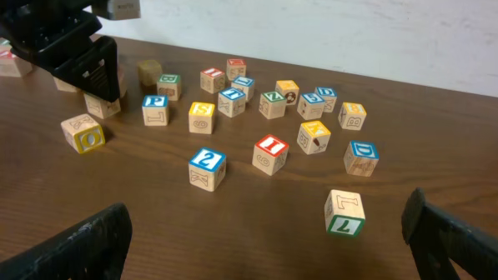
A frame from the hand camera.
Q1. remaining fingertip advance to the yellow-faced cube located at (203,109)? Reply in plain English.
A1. Projected onto the approach axis, the distance from the fingertips to the yellow-faced cube located at (203,109) comes to 260 millimetres.

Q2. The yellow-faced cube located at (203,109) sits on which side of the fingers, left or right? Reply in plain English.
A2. To reach the yellow-faced cube located at (203,109), the hand has to go left.

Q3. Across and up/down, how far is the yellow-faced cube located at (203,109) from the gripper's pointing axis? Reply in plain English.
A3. The sideways and vertical offset from the gripper's axis to the yellow-faced cube located at (203,109) is 82 millimetres to the left and 53 millimetres down.

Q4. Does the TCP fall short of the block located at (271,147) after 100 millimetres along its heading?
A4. yes

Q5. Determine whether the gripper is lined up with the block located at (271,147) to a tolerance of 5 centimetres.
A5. no

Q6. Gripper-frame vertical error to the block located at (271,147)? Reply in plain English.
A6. The up/down move of the end effector in its own frame that lines it up with the block located at (271,147) is 78 millimetres down.

